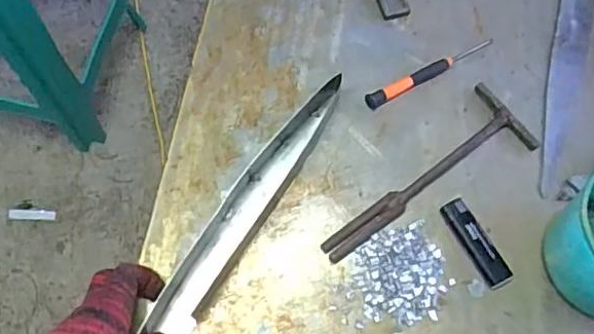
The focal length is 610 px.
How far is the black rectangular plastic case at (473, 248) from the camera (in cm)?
53.7
